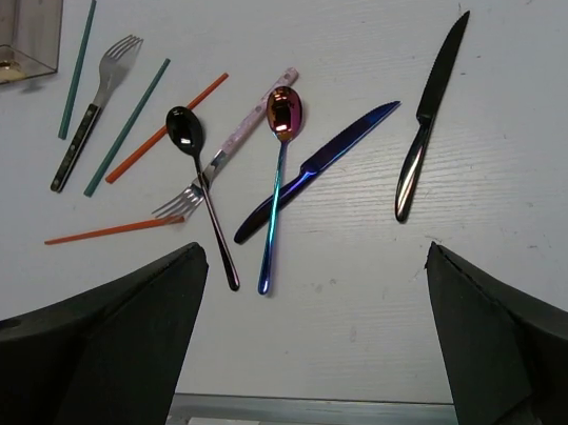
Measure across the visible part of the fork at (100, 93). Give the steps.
Physical size: about 20.8 cm
Endpoints: (55, 191), (128, 36)
Size in pixels = sqrt((128 - 55)^2 + (191 - 36)^2) = 171 px
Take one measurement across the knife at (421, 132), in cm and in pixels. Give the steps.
Physical size: about 20.1 cm
Endpoints: (395, 217), (456, 21)
Size in pixels = sqrt((456 - 395)^2 + (217 - 21)^2) = 205 px
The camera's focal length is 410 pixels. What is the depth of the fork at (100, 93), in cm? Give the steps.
Depth = focal length * physical size / size in pixels = 410 * 20.8 / 171 = 49.9 cm
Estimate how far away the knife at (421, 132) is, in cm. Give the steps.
Depth = focal length * physical size / size in pixels = 410 * 20.1 / 205 = 40.2 cm
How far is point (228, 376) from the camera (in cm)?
40.6
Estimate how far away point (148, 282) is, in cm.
10.3
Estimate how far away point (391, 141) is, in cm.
40.1
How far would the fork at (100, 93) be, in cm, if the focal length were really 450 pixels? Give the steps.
Depth = focal length * physical size / size in pixels = 450 * 20.8 / 171 = 54.7 cm
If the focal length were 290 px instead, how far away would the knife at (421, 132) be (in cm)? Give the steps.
Depth = focal length * physical size / size in pixels = 290 * 20.1 / 205 = 28.4 cm
